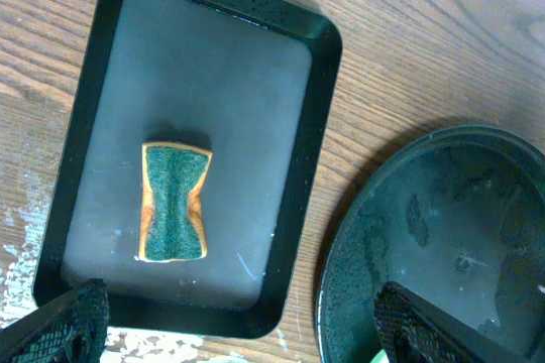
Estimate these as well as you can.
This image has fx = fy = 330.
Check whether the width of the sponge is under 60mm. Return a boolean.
True
